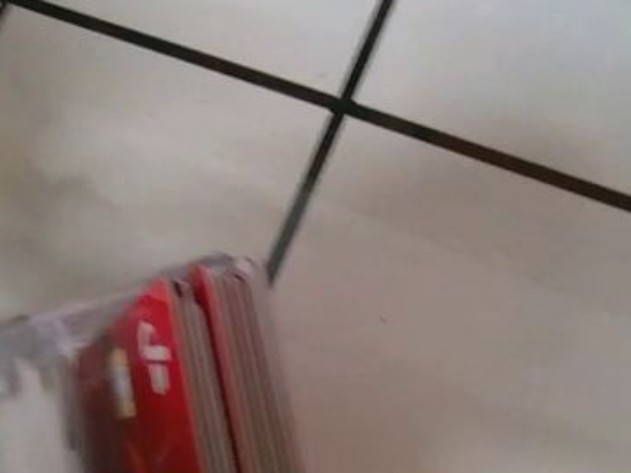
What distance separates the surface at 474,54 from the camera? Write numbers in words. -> Eighteen centimetres
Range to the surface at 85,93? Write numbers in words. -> Eighteen centimetres
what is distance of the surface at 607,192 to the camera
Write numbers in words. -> Seventeen centimetres
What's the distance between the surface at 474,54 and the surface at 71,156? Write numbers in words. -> Ten centimetres
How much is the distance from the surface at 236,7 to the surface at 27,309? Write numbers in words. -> Nine centimetres
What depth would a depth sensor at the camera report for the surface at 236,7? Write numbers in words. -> Nineteen centimetres
